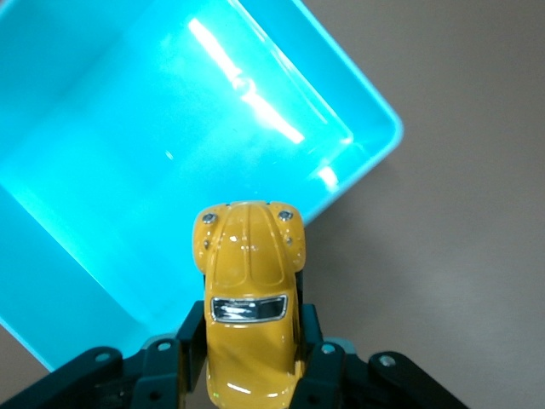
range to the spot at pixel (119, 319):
0.340 metres
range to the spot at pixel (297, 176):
0.325 metres
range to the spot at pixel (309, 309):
0.150 metres
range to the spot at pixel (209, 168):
0.330 metres
